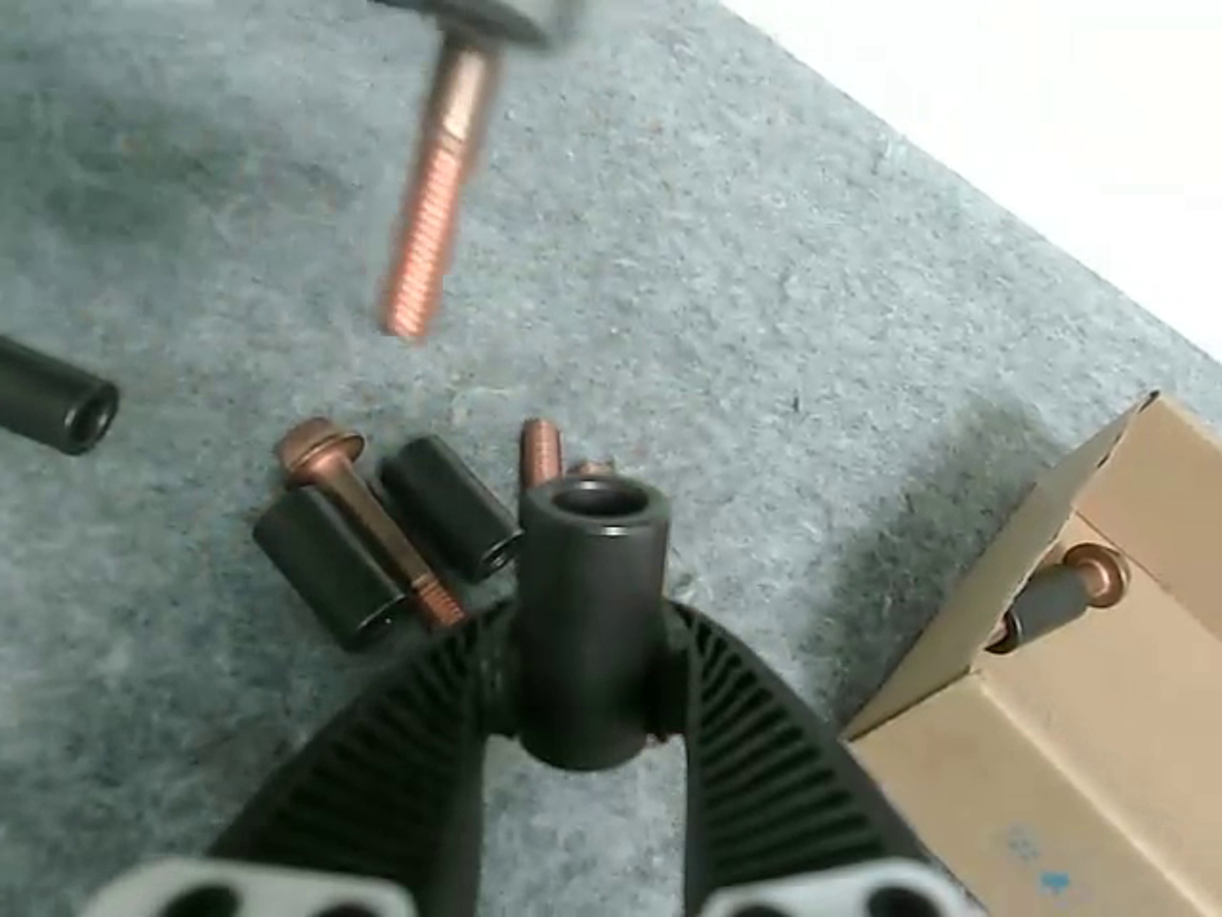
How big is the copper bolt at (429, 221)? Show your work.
Actual span ≈ 4.1 cm
Edge pixels: (401, 334), (473, 45)
Span in pixels = √((473 - 401)² + (334 - 45)²) = 298 px
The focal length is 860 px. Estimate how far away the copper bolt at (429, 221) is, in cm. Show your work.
Depth = focal length × actual span / span in pixels = 860 × 4.1 / 298 = 11.8 cm
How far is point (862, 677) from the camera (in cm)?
22.3
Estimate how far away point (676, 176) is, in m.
0.33
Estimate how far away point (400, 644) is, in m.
0.18
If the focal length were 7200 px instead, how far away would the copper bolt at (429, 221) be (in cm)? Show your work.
Depth = focal length × actual span / span in pixels = 7200 × 4.1 / 298 = 99.1 cm
